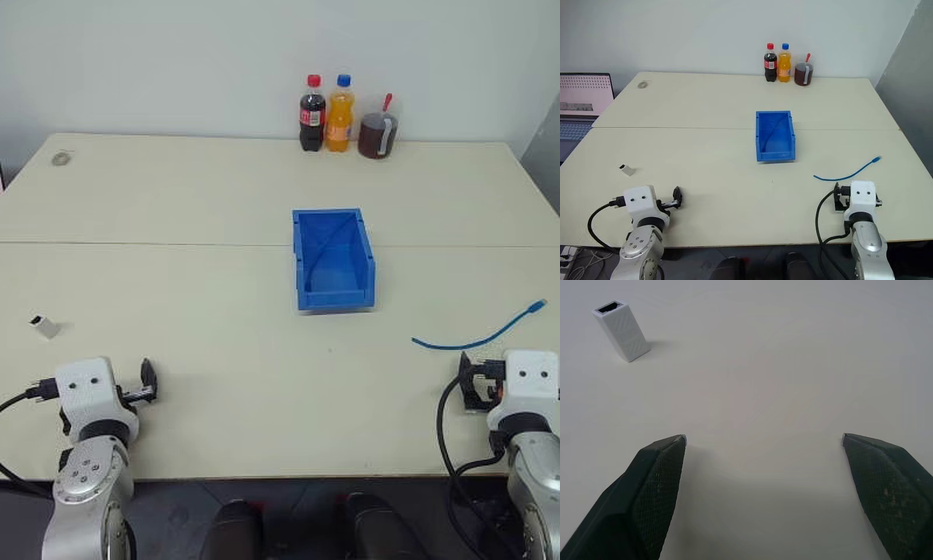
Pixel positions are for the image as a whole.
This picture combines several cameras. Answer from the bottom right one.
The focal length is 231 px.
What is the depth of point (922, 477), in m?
0.061
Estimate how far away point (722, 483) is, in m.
0.097
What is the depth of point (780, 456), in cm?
10.3
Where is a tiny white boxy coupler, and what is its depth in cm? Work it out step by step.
Position in the image: (621, 331)
Edges: (608, 338), (636, 321)
Span in pixels = √((636 − 608)² + (338 − 321)²) = 33 px
Actual span ≈ 2.0 cm
Depth = focal length × actual span / span in pixels = 231 × 2.0 / 33 = 14.0 cm
